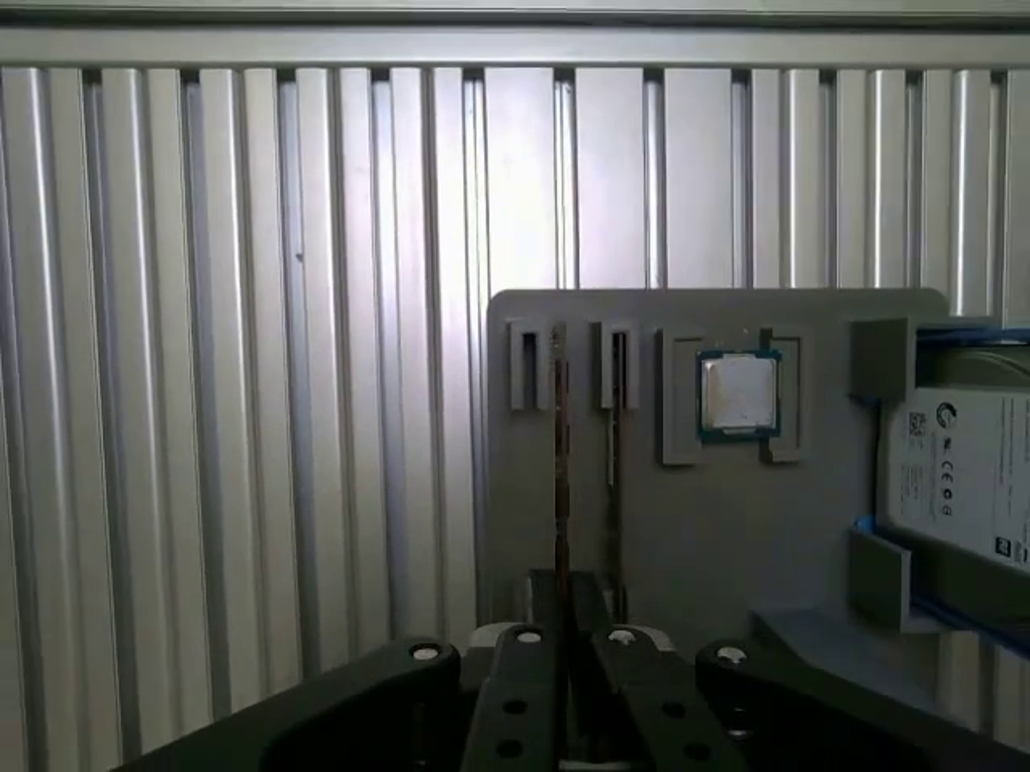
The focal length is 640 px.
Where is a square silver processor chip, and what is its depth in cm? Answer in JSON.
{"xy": [737, 381], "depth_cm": 26.3}
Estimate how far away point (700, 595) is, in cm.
28.0
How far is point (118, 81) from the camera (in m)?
0.262
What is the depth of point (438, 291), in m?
0.274
